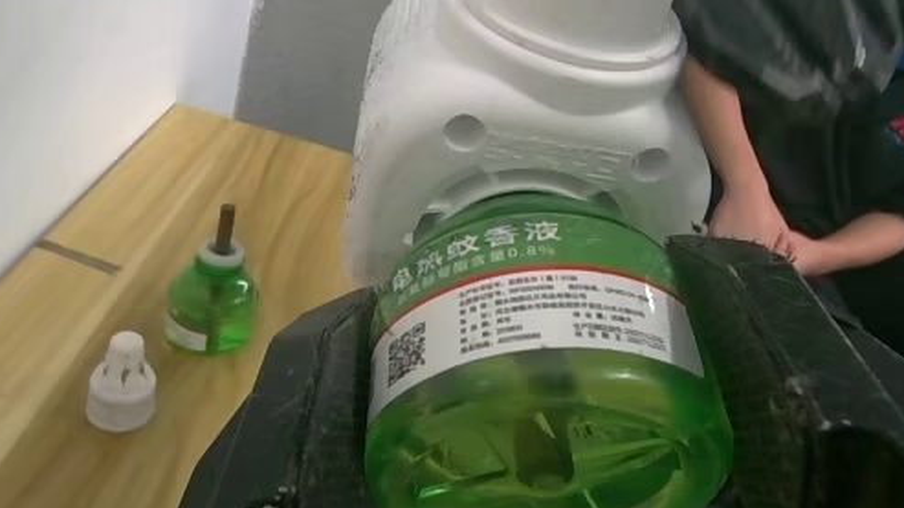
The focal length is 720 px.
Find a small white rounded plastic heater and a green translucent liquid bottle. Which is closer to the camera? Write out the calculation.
Small white rounded plastic heater: pixel (525, 99), depth ≈ 9.3 cm
Green translucent liquid bottle: pixel (541, 378), depth ≈ 7.1 cm
Comparison: 7.1 < 9.3
Closer to the camera: green translucent liquid bottle
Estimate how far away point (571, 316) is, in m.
0.076
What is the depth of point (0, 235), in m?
0.345
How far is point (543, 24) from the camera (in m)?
0.090
